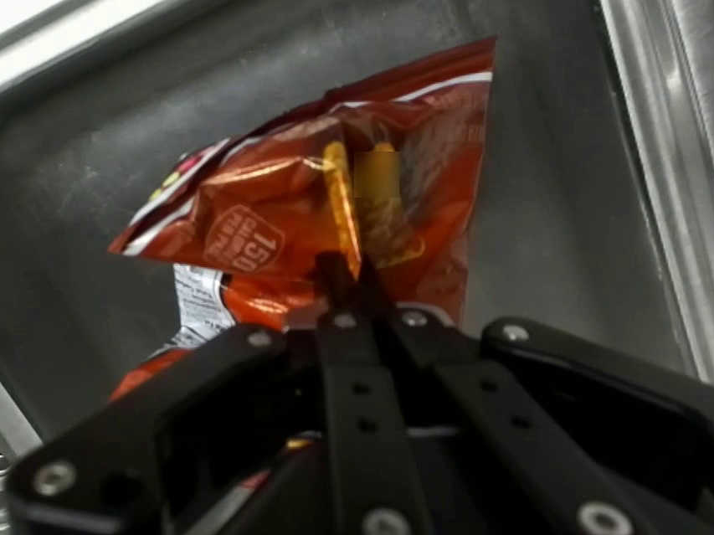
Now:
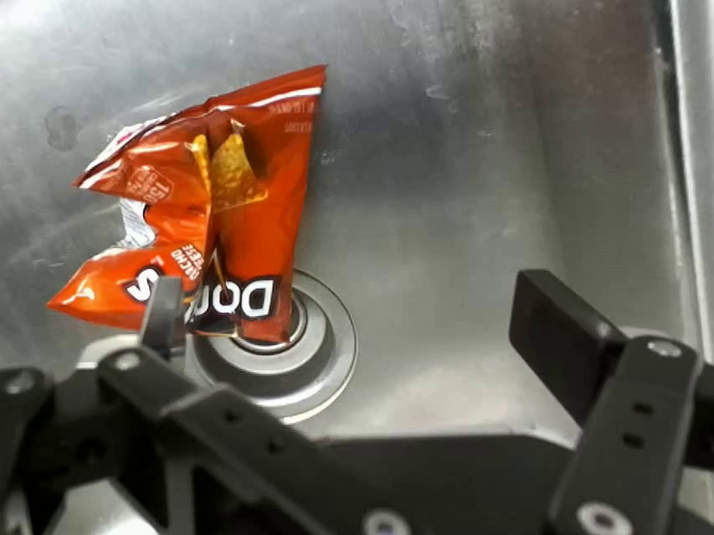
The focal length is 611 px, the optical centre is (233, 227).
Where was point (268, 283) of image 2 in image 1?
hidden
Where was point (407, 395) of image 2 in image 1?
hidden
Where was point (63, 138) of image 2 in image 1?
hidden
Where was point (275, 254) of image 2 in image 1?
hidden
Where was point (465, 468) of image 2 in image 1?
on the gripper
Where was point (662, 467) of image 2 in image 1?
on the gripper
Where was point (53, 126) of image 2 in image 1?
hidden
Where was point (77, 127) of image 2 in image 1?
hidden
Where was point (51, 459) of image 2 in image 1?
on the gripper
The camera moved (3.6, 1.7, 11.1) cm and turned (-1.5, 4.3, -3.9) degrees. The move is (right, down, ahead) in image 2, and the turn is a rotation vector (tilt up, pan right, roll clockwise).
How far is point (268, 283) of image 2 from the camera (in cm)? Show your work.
Match in image 1: hidden, so can't triangulate
Depth by eye ≈ 31.3 cm
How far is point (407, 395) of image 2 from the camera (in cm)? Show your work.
Match in image 1: hidden, so can't triangulate
Depth by eye ≈ 38.4 cm
